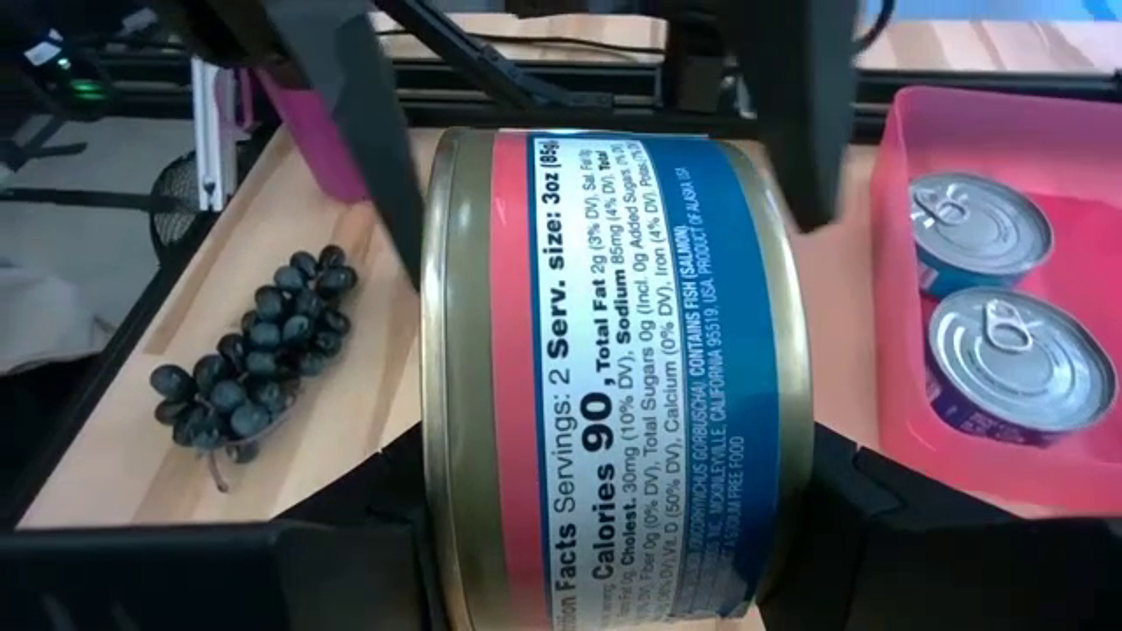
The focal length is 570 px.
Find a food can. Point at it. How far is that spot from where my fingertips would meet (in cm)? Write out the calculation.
Where the fingertips would meet: pixel (613, 407), depth ≈ 10.9 cm
Food can: pixel (617, 356), depth ≈ 6.4 cm
Forward = object depth − fingertip depth = 6.4 − 10.9 = -4.5 cm
Right of the fingertips ≈ -0.4 cm
Down from the fingertips ≈ -1.3 cm
Distance = √(forward² + right² + down²) = √((-4.5)² + (-0.4)² + (-1.3)²) = 4.7 cm
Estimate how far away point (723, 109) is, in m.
0.442
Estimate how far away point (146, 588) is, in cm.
3.4
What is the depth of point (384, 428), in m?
0.328
